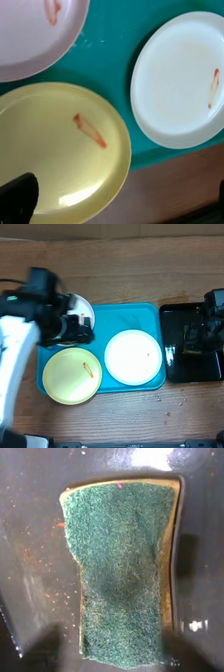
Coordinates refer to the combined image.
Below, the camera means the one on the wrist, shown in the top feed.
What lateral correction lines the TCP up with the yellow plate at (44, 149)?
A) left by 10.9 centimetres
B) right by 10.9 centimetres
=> A
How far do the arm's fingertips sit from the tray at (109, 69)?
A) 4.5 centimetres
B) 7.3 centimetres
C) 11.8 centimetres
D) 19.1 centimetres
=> D
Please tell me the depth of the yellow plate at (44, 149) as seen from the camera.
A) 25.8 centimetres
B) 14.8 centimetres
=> A
